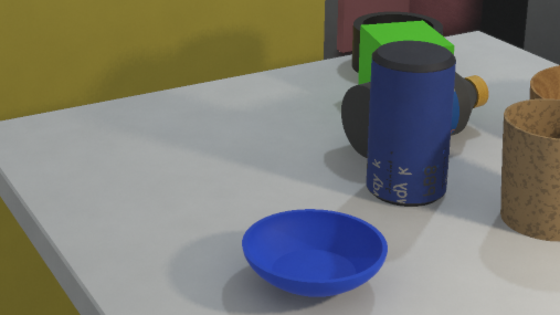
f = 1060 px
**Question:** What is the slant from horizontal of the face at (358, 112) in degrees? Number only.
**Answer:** 90

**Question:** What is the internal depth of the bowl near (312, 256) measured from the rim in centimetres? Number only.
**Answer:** 2.2

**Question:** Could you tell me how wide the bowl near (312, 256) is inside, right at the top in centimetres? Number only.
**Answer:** 9.5

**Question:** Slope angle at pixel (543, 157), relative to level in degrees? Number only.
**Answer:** 87

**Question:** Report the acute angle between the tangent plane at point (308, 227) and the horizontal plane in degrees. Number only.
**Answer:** 52

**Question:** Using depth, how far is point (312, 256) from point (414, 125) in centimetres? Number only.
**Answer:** 13.8

